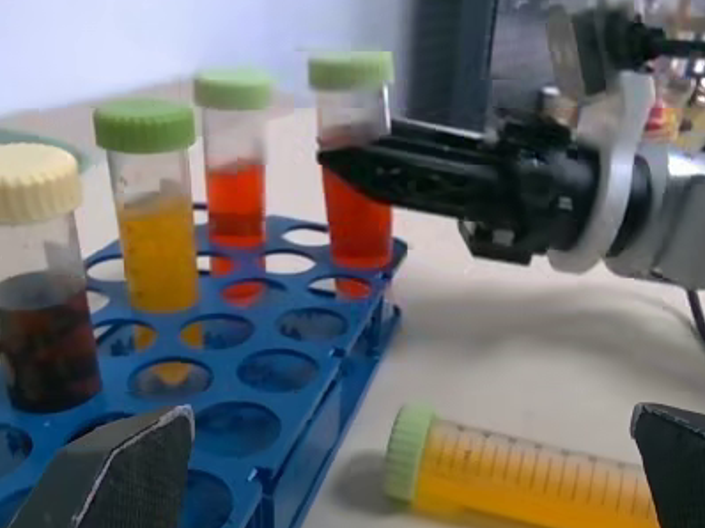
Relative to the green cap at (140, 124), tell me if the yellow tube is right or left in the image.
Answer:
right
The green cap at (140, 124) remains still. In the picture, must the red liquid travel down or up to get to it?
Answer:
up
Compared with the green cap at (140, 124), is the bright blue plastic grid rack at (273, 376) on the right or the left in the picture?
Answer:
right
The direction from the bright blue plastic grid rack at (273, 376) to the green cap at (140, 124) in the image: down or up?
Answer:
up
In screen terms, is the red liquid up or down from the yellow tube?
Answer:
up
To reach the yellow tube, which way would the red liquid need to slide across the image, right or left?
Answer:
right
